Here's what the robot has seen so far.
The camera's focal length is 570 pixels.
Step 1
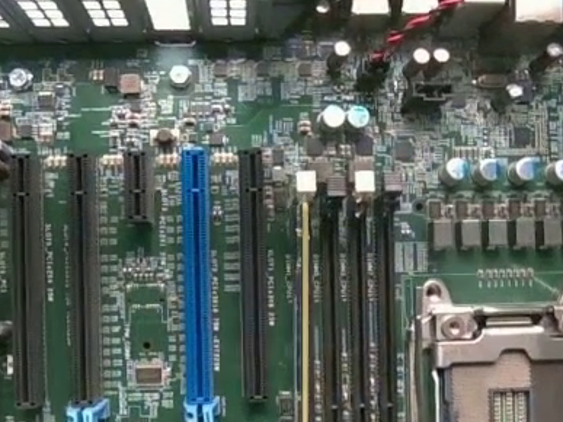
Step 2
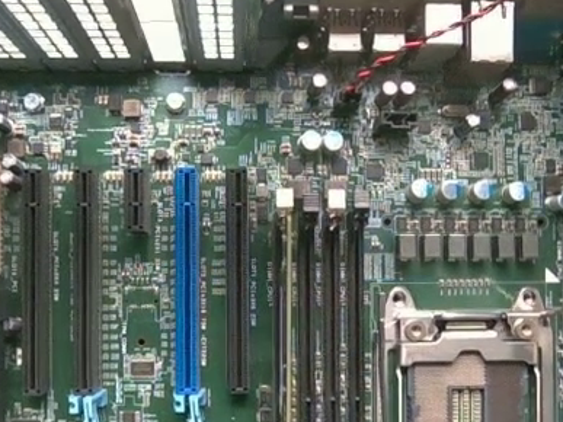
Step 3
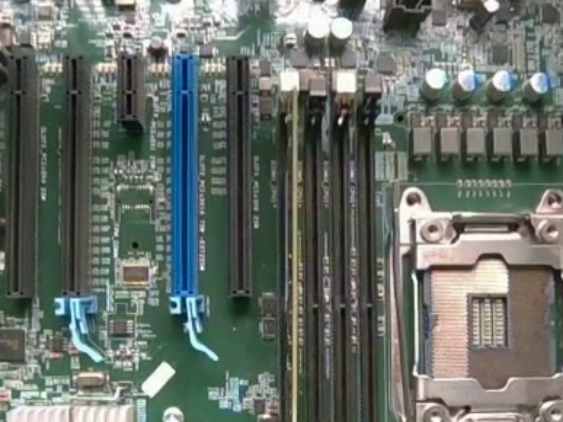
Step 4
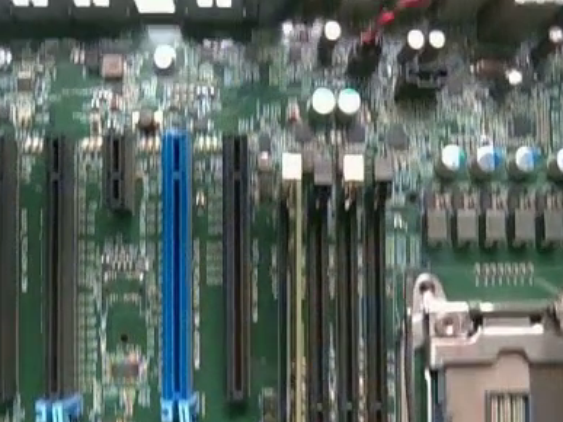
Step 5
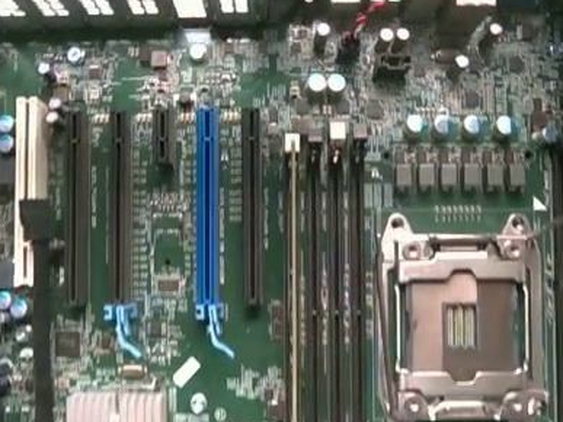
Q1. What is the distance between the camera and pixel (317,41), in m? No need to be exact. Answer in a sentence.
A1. The distance between the camera and pixel (317,41) comes out to 0.28 m.

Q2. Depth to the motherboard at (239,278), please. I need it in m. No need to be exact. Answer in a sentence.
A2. In this image, the depth of the motherboard at (239,278) is roughly 0.26 m.

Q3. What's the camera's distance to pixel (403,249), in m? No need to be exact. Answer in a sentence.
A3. From where the picture was taken, pixel (403,249) is about 0.26 m away.

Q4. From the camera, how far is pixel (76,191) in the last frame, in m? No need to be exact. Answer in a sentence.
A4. The estimated depth of pixel (76,191) in the last frame from the camera is 0.26 m.

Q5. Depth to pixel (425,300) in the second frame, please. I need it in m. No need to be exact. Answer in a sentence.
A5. Pixel (425,300) in the second frame sits 0.24 m from the camera.

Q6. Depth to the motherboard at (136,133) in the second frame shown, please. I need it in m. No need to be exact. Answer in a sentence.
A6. The z-distance from the camera to the motherboard at (136,133) in the second frame shown is 0.24 m.

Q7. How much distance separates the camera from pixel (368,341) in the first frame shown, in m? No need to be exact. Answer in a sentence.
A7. Seen from the camera, pixel (368,341) in the first frame shown lies at a depth of 0.21 m.

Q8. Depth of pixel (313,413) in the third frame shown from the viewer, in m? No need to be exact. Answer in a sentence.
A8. The photo places pixel (313,413) in the third frame shown at a depth of 0.21 m.

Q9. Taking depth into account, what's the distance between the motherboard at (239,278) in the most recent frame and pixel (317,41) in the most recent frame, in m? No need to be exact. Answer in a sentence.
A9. A straight line from the motherboard at (239,278) in the most recent frame to pixel (317,41) in the most recent frame would be 0.12 m long.

